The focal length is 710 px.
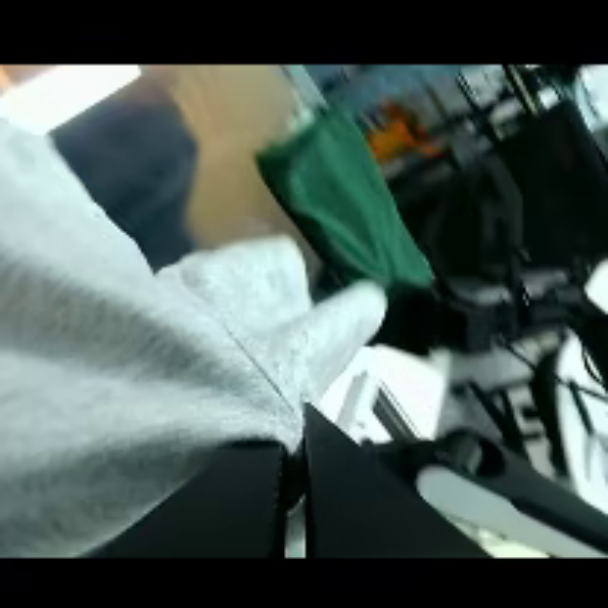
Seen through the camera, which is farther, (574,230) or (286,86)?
(574,230)

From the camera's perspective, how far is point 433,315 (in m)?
1.157

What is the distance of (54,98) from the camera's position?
618mm

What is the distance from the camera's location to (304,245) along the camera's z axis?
2.924 feet

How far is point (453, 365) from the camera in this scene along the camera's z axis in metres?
1.156

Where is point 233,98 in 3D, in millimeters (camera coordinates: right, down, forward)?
(-85, -249, 859)

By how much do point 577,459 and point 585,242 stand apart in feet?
1.521

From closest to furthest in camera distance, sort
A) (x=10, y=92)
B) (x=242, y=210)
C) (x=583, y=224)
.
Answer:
(x=10, y=92) → (x=242, y=210) → (x=583, y=224)

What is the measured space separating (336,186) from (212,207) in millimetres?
213

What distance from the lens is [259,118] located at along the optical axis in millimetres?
894

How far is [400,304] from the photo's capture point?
1063mm

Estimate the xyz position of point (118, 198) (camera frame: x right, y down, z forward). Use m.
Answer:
(-0.168, -0.096, 0.639)

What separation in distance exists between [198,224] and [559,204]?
1.039 m

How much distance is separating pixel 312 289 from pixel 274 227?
3.70 inches

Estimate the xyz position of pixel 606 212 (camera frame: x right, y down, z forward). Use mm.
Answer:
(623, -188, 1469)

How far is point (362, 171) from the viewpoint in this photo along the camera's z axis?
3.102 ft

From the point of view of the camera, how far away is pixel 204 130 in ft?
2.572

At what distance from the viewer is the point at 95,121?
649 millimetres

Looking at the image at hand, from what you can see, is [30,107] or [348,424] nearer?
[30,107]

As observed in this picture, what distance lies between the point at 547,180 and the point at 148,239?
3.679 feet

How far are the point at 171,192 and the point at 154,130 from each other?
0.067 m

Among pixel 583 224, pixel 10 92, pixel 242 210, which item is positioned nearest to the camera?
pixel 10 92

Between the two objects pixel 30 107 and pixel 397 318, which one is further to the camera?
pixel 397 318
